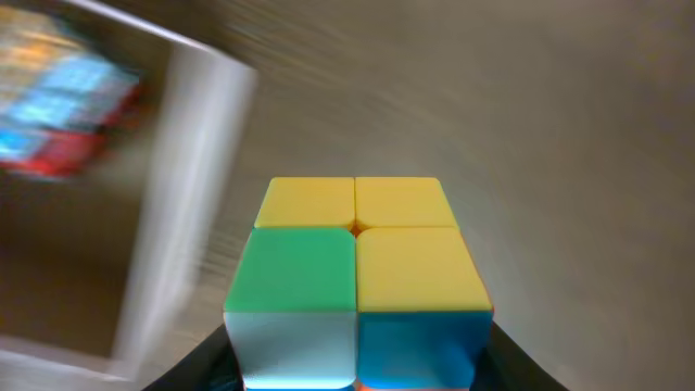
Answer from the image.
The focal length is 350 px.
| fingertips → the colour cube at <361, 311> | 3.4 centimetres |
